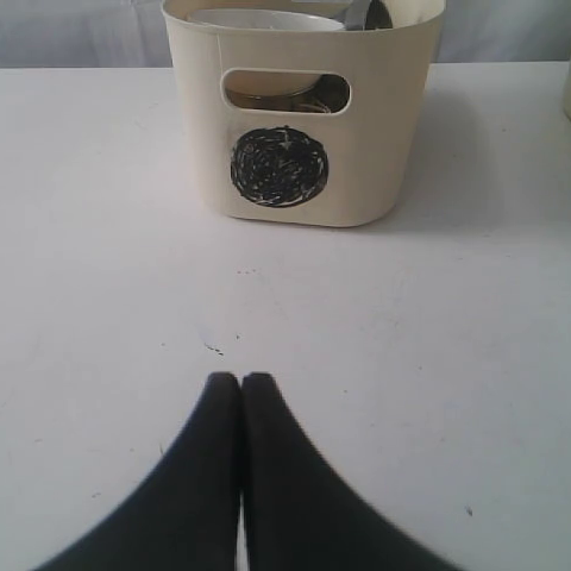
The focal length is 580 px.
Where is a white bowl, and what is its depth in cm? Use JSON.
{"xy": [267, 83], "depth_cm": 37.9}
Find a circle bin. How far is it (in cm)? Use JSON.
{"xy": [322, 169], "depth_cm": 38.5}
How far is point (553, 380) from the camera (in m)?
0.308
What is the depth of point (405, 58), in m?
0.334
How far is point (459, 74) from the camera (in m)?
0.637
